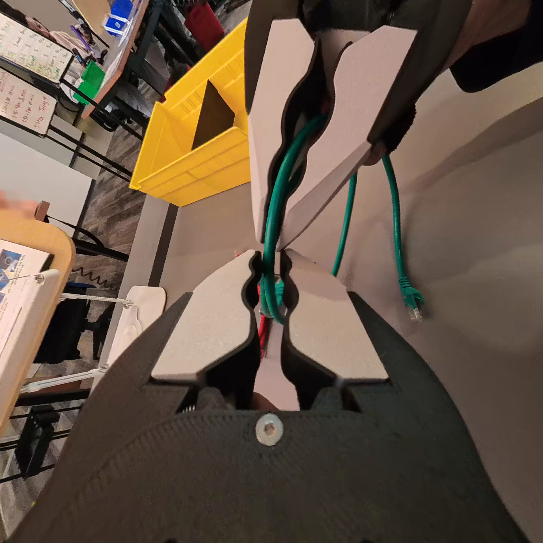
Operator: Using depth, how far is the spot at pixel (457,310) from the grey table at (470,293)?
Robot: They're about 1.7 centimeters apart.
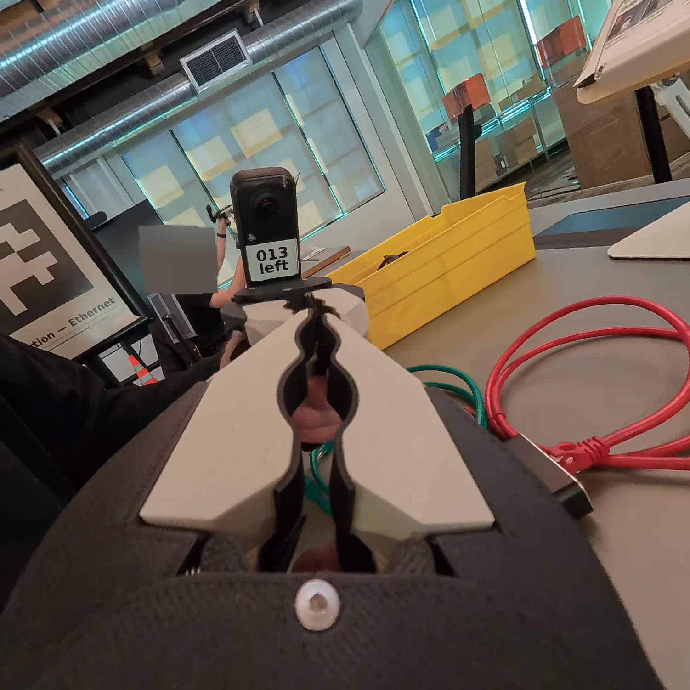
Operator: Using depth, how far is the spot at pixel (48,508) from the black switch at (558,476)?
Robot: They're about 34.6 centimeters apart.
